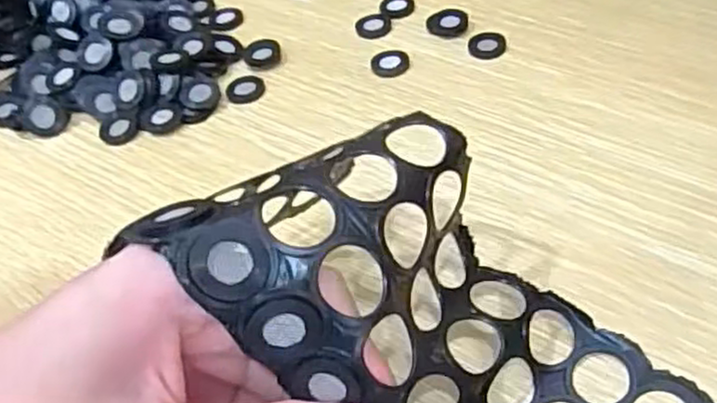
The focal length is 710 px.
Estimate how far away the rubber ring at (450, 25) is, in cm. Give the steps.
Endpoints: (426, 23), (468, 23)
True size: about 2.2 cm
Size in pixels = 468 - 426 = 42 px
Depth = focal length * true size / size in pixels = 710 * 2.2 / 42 = 37.2 cm
